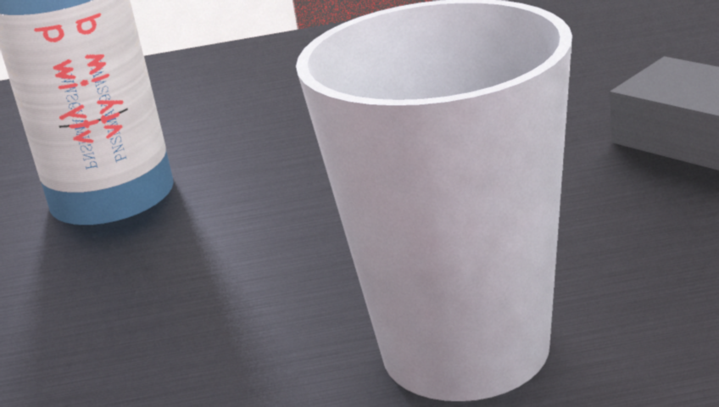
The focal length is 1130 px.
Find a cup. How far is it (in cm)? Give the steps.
Location: (448, 182)
Opposite edges: (344, 231), (562, 166)
Size in pixels = sqrt((562 - 344)^2 + (231 - 166)^2) = 227 px
Real size ≈ 6.2 cm
Depth = focal length * real size / size in pixels = 1130 * 6.2 / 227 = 30.9 cm
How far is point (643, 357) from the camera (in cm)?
33.3
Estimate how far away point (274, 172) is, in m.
0.47
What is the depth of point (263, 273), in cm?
40.3
